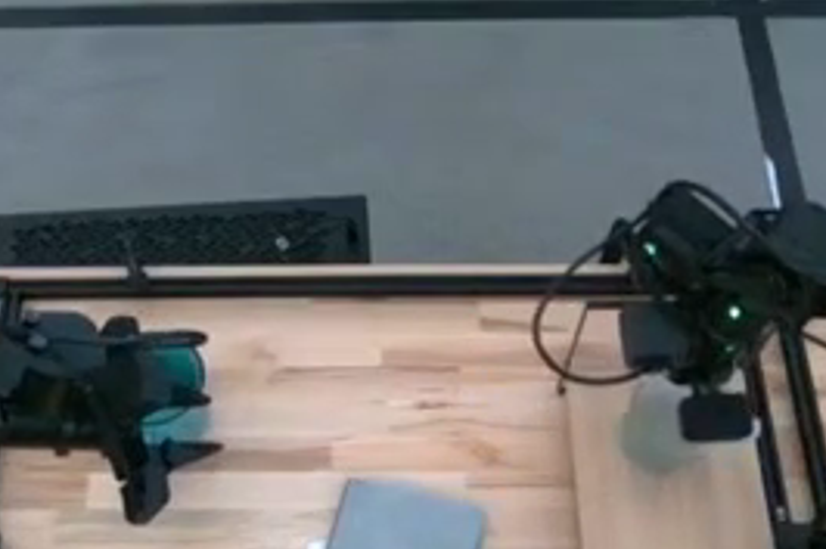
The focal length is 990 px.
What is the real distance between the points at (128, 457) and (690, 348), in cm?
49.2
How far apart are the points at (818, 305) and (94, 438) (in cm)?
57.8
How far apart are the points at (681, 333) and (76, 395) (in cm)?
51.7
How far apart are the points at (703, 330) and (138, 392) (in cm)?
47.4
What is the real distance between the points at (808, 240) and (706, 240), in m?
0.086
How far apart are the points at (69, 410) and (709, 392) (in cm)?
54.9
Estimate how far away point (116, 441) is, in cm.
84.5
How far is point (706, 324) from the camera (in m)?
0.831
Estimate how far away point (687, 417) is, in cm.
87.3
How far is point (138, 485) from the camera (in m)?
0.818
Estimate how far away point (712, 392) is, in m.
0.872
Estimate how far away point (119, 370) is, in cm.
81.1
